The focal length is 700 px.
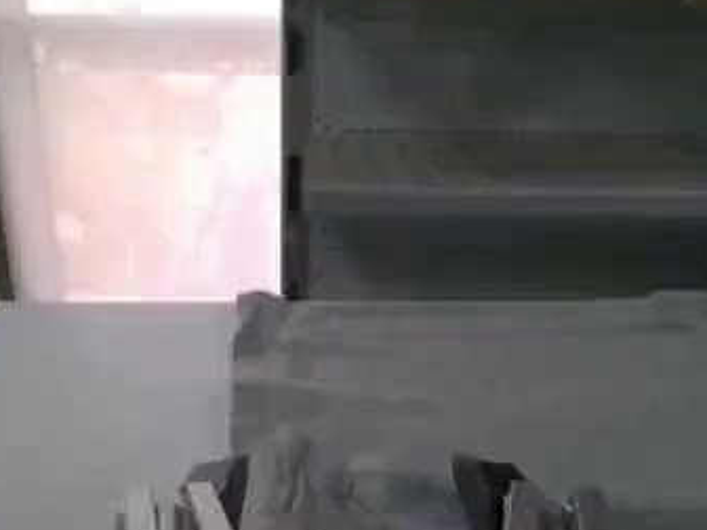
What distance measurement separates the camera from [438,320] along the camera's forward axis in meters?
0.448

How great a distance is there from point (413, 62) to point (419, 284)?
436 millimetres

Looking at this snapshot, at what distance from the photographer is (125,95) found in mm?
1500

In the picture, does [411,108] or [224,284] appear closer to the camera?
[411,108]

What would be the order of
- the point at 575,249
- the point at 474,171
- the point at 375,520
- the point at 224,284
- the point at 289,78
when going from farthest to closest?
the point at 224,284 > the point at 575,249 > the point at 289,78 > the point at 474,171 > the point at 375,520

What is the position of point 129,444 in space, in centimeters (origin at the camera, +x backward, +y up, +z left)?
(-31.0, -8.3, 10.3)

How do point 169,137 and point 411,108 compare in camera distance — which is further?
point 169,137

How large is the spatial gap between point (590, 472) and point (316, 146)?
3.297ft

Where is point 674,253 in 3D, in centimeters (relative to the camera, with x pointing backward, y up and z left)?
(-145.7, 2.2, -65.1)

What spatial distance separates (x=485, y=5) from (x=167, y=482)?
1196 millimetres

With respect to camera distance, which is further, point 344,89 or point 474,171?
point 344,89

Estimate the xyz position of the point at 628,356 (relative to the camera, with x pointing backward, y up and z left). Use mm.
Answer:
(-414, -54, -160)

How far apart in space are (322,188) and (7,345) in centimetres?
65.5

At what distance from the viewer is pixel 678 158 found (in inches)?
49.34

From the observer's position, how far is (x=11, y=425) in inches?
12.55

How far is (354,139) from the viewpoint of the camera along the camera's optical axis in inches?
51.15

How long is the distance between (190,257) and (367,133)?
21.51 inches

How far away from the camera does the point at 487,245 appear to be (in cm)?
141.8

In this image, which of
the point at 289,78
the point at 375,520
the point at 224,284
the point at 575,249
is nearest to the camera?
the point at 375,520

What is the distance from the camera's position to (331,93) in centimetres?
132.4

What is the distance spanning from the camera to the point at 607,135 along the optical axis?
1391 mm

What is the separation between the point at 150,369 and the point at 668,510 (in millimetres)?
260

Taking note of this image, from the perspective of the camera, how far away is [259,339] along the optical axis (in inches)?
16.16
